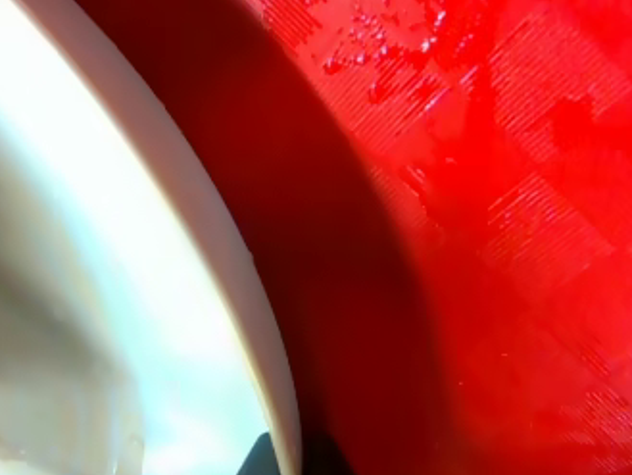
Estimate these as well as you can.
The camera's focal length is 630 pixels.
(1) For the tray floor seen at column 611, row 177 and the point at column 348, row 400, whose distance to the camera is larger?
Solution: the point at column 348, row 400
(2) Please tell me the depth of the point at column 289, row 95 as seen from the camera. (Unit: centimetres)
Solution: roughly 7 cm
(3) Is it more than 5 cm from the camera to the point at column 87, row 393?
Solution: yep
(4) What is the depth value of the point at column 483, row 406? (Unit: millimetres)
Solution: roughly 83 mm
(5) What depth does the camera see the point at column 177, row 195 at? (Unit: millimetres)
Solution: roughly 79 mm
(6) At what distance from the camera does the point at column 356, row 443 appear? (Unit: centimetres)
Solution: roughly 9 cm
